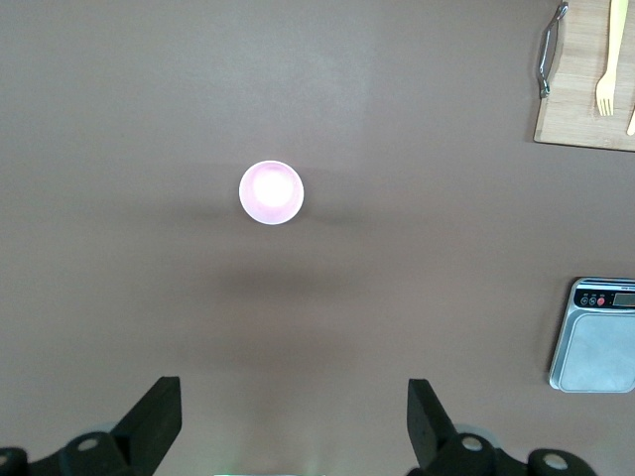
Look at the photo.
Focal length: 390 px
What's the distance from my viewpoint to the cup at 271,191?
around 19.1 in
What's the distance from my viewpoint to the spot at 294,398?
around 24.6 in
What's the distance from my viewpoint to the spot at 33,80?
around 18.4 in
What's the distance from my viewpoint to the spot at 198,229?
around 21.1 in
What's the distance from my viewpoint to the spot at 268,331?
around 23.1 in
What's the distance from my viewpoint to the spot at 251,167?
around 20.4 in
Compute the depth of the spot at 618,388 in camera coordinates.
around 25.3 in
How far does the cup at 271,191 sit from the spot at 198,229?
around 5.0 in
